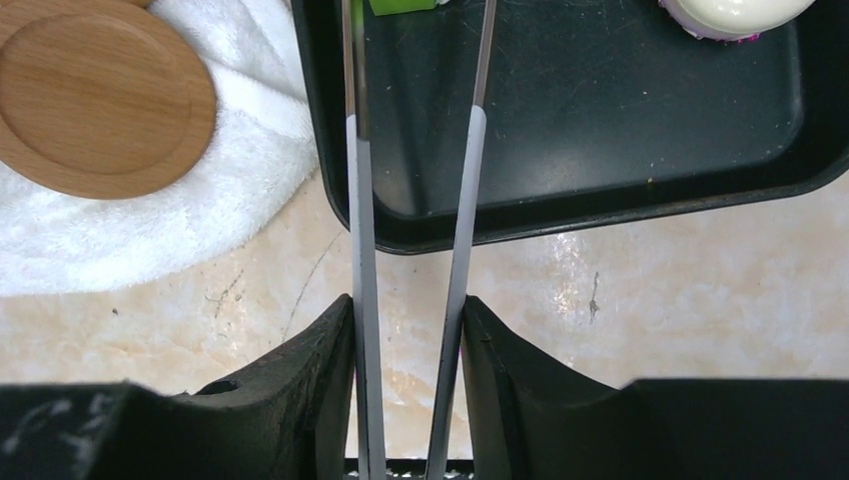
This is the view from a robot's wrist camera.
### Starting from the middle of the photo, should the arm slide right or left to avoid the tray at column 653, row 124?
left

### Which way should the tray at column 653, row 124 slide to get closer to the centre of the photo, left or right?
left

